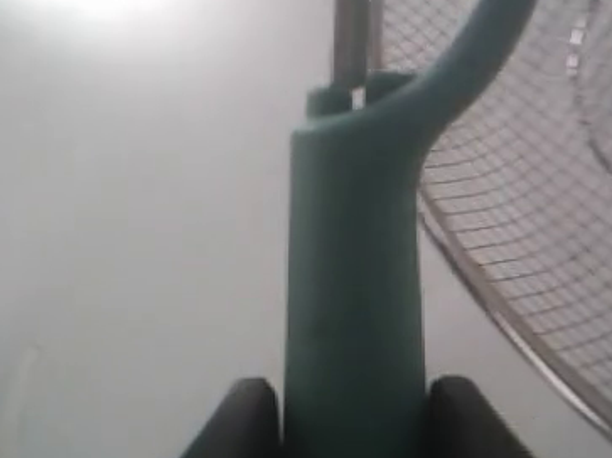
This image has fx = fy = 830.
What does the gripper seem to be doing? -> Holding or grasping a handle
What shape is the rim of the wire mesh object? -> Curved, like part of a circle
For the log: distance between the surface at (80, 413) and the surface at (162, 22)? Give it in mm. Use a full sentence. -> A straight line from the surface at (80, 413) to the surface at (162, 22) would be 201 mm long.
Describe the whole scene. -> A thick, dull green handle stands upright in the middle, with a curved arm at its top and a metal rod beside it. The dark tips of a gripper are on either side of its lower end. Behind it is a plain pale grey surface, with a curved wire mesh object on the right.
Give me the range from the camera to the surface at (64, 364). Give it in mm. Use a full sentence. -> The surface at (64, 364) has a depth from the camera of 418 mm.
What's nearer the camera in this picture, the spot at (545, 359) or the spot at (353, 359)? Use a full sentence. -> The spot at (545, 359) and the spot at (353, 359) differ in depth, and the closer of them is the spot at (353, 359).
